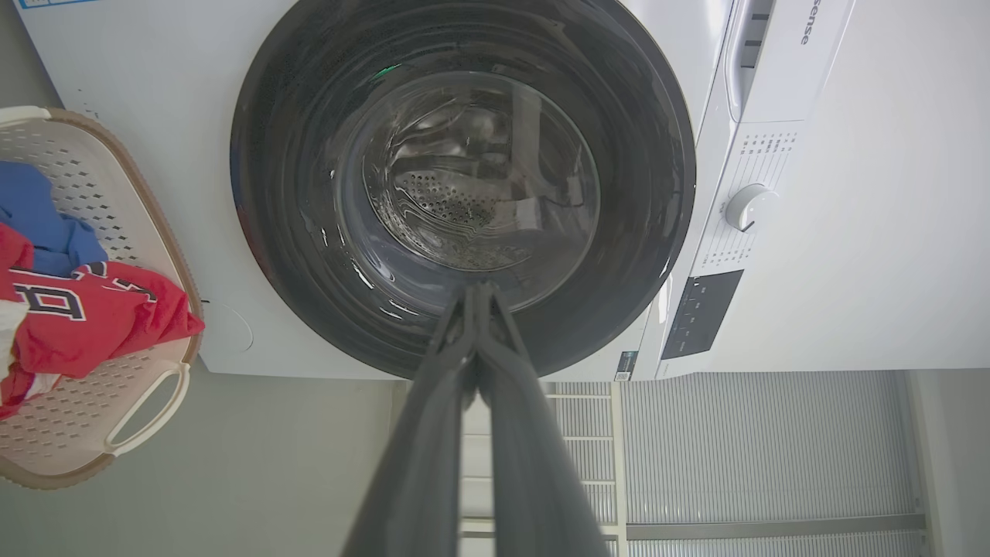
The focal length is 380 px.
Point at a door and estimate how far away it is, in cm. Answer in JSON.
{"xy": [464, 169], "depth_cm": 46.5}
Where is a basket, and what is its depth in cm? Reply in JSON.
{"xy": [100, 193], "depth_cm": 37.6}
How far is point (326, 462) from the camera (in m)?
1.102
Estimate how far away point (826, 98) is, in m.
0.403
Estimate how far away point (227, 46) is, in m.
0.363
